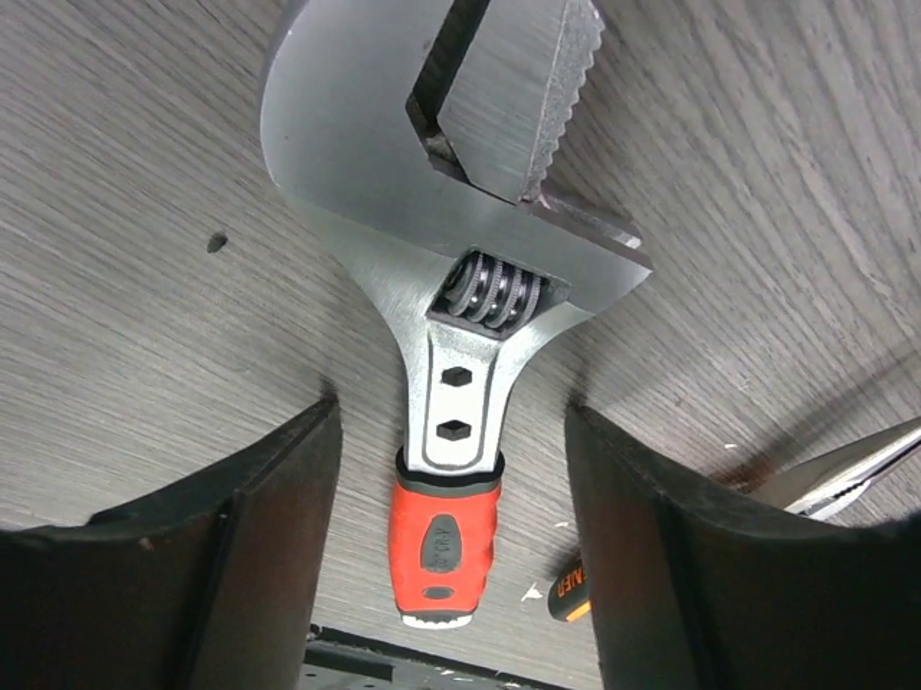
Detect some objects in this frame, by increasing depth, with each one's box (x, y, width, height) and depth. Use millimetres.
adjustable wrench: [260, 0, 390, 628]; 80 mm
metal tool: [548, 417, 373, 205]; 149 mm
black orange tool handle: [389, 453, 115, 177]; 168 mm

